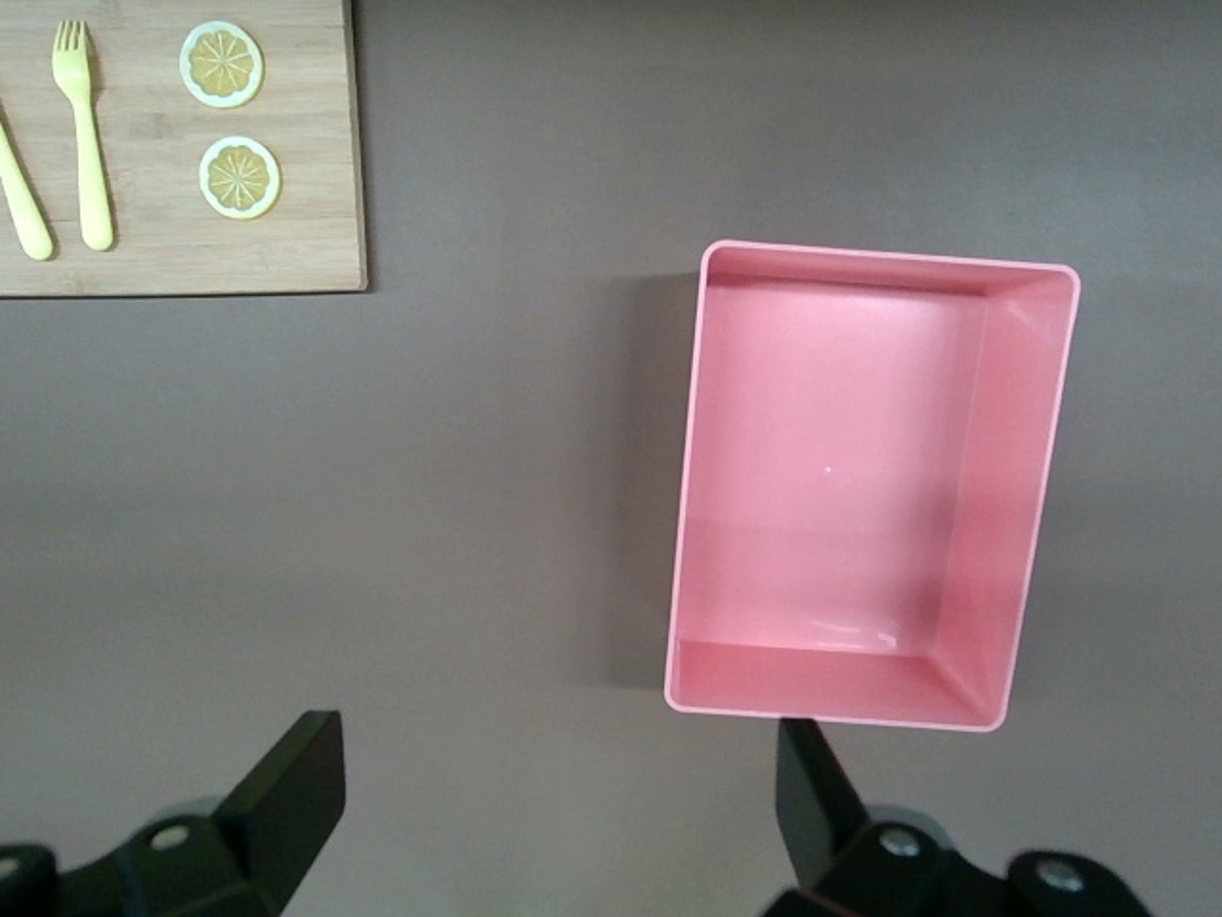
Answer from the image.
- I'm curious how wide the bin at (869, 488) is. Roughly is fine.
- Probably around 26 centimeters.
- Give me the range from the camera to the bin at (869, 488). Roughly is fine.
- Approximately 60 centimeters.
